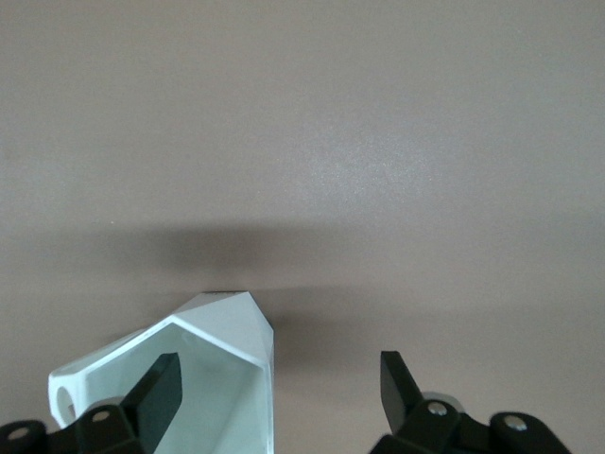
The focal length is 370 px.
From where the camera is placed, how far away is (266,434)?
0.17m

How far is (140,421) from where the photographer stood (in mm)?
114

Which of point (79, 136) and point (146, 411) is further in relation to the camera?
point (79, 136)

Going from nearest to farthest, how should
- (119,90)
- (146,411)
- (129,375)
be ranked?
(146,411) < (129,375) < (119,90)

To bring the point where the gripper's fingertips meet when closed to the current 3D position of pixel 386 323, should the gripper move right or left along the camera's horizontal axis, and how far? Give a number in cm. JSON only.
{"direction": "right", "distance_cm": 6.5}

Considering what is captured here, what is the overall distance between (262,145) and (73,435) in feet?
0.58

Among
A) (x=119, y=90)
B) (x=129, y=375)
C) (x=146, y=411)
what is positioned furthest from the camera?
(x=119, y=90)

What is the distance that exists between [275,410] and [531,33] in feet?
0.98

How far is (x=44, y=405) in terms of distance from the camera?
9.78 inches

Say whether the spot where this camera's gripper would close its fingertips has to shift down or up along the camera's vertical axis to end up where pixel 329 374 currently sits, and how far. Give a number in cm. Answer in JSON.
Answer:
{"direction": "down", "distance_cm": 3.9}

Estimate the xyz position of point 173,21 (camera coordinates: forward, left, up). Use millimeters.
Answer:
(228, 83, 130)

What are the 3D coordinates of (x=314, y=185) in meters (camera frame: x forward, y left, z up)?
(0.237, -0.006, 0.027)

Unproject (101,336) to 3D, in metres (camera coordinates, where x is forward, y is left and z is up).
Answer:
(0.244, 0.137, -0.073)

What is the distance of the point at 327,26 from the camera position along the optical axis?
0.748 feet

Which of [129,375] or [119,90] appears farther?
[119,90]

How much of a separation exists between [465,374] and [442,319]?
0.138 feet

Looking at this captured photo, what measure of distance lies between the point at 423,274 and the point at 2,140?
0.29 metres

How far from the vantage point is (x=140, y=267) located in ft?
0.79

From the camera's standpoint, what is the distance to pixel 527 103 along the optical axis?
232 millimetres

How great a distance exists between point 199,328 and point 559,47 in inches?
10.63

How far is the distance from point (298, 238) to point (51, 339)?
180 mm

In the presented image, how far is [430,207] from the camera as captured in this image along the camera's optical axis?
0.780 feet

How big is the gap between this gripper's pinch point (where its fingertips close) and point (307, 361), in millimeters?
89

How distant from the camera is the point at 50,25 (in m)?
0.23

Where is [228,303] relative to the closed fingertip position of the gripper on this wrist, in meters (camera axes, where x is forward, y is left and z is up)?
(0.046, 0.033, 0.017)

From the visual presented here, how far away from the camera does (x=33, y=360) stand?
0.24 m

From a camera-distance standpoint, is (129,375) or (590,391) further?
(590,391)
